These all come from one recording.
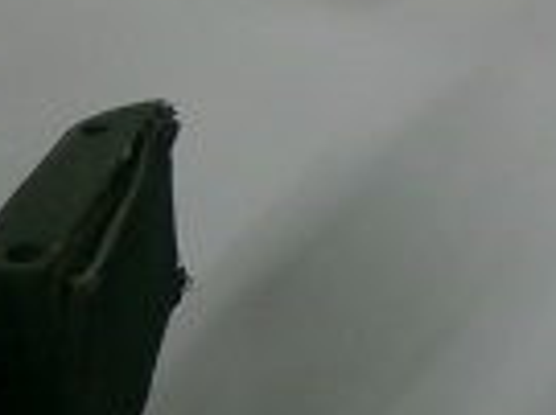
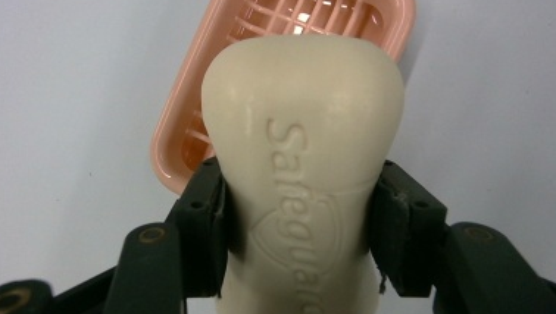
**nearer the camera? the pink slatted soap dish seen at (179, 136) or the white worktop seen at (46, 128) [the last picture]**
the pink slatted soap dish

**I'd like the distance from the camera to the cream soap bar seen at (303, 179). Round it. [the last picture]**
7 centimetres

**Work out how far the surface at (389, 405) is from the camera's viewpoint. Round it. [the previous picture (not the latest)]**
13 centimetres

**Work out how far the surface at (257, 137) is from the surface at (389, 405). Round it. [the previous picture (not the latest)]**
4 centimetres

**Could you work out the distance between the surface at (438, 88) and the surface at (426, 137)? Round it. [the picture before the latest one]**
1 centimetre

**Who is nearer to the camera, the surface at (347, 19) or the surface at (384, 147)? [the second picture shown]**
the surface at (384, 147)

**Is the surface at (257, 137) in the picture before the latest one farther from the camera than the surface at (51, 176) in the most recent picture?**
no

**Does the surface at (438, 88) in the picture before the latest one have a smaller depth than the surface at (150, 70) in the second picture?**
yes

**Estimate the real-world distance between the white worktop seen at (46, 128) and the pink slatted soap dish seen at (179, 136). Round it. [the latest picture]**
11 centimetres

